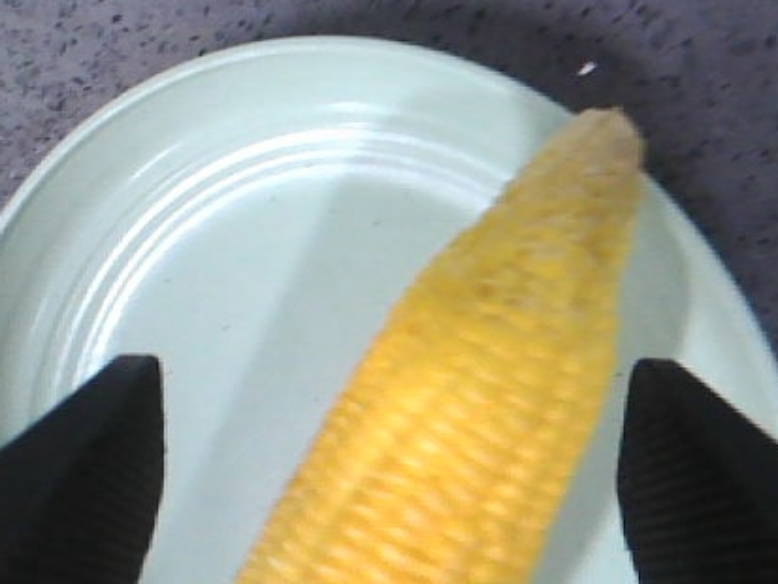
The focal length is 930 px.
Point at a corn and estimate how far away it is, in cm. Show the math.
Position in the image: (392, 560)
Endpoints: (359, 368), (568, 480)
Span in pixels = sqrt((568 - 359)^2 + (480 - 368)^2) = 237 px
True span ≈ 4.0 cm
Depth = focal length * true span / span in pixels = 930 * 4.0 / 237 = 15.7 cm
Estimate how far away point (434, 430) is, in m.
0.151
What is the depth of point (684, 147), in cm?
18.7
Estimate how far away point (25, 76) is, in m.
0.252
